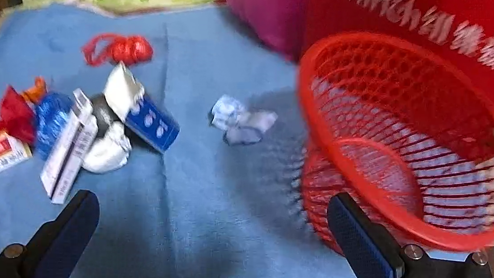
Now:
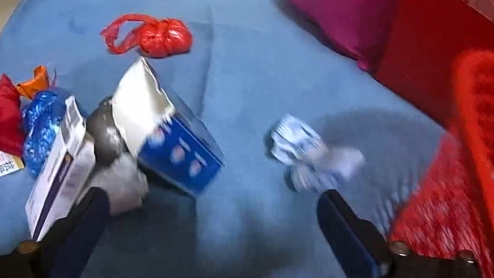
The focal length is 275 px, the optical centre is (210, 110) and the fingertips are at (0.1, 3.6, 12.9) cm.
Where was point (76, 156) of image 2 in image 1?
[86, 125]
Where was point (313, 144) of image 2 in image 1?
[241, 112]
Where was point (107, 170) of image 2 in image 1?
[103, 138]
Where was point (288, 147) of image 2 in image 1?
[223, 116]
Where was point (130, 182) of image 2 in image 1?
[119, 141]
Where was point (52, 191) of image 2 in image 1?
[68, 153]
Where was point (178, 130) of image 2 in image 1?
[148, 105]
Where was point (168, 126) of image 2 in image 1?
[142, 101]
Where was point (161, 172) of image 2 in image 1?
[139, 132]
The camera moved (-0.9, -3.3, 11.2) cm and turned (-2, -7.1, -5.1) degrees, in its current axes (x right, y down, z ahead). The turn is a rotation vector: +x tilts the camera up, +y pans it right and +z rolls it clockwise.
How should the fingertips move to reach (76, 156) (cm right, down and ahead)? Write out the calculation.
Same point in image 1: (86, 125)
Lens distortion: too large to triangulate
Depth by eye ≈ 16.3 cm
Right of the camera ≈ -8.8 cm
Down from the camera ≈ 3.0 cm
Offset = (right, down, depth) − fingertips = (-8.8, 3.0, 16.3) − (0.1, 3.6, 12.9) = (-8.9, -0.6, 3.4) cm
Is that point where the fingertips would close? no
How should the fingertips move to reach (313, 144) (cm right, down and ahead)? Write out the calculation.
Same point in image 1: (241, 112)
Lens distortion: too large to triangulate
Depth by eye ≈ 22.1 cm
Right of the camera ≈ 8.8 cm
Down from the camera ≈ 2.9 cm
Offset = (right, down, depth) − fingertips = (8.8, 2.9, 22.1) − (0.1, 3.6, 12.9) = (8.7, -0.7, 9.2) cm
Is that point where the fingertips would close? no
